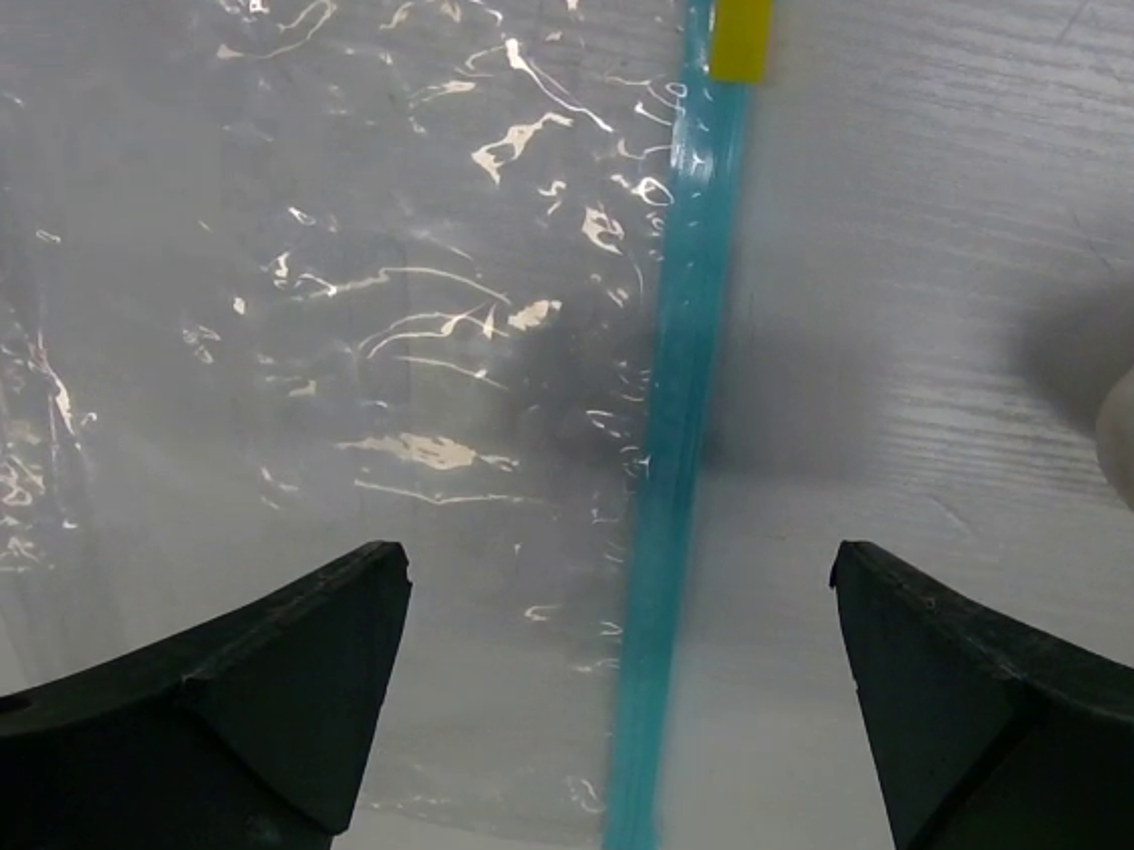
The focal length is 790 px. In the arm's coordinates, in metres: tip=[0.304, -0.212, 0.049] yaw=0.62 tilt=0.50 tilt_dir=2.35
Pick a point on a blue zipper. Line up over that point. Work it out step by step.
Blue zipper: pixel (675, 440)
Where the gripper would land: (638, 484)
Gap right in the image: about 0.008 m
Gap up in the image: about 0.011 m
Image right, in the arm's axes = (cos(yaw), sin(yaw)) = (cos(0.62), sin(0.62)) = (0.814, 0.581)
Image up, in the arm's axes = (-sin(yaw), cos(yaw)) = (-0.581, 0.814)
Move = gap right * image right + gap up * image up = 0.008 * (0.814, 0.581) + 0.011 * (-0.581, 0.814) = (0.000, 0.014) m
New position = tip + move = (0.304, -0.212) + (0.000, 0.014) = (0.304, -0.198) m
Length of the move = sqrt(0.000^2 + 0.014^2) = 0.014 m
Lined up before the move (within 0.02 m)? 0.014 < 0.02, so yes
